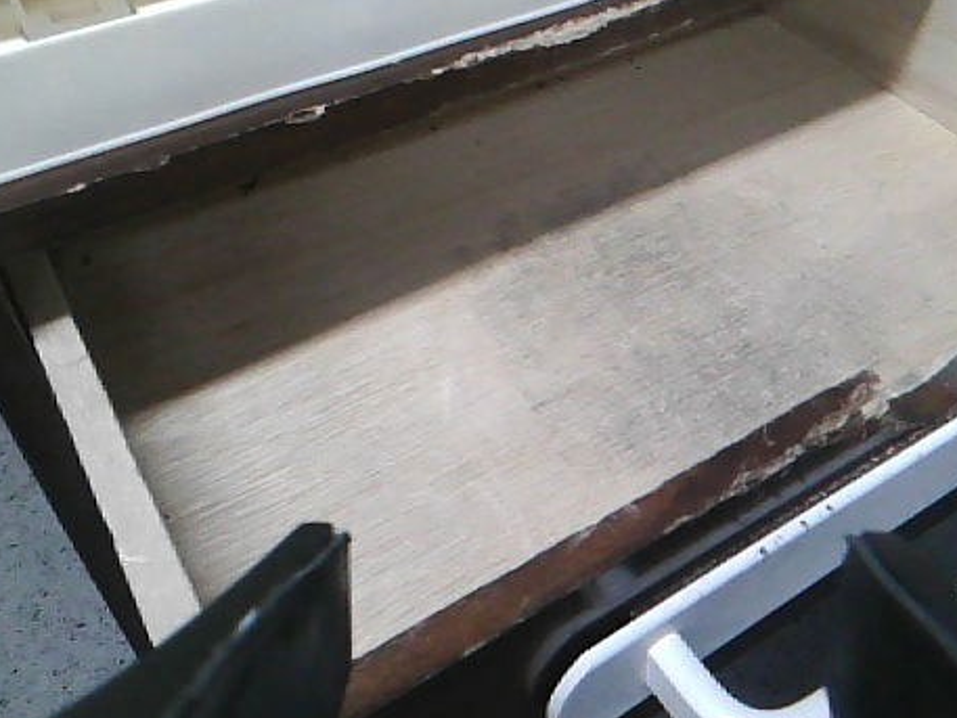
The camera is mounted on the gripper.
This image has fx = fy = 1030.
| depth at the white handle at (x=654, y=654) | 19.3 centimetres. |
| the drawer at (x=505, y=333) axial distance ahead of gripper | 19.6 centimetres. |
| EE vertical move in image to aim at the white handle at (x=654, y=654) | Down. |
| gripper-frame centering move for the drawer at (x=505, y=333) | Left: 2.5 centimetres; down: 4.6 centimetres. |
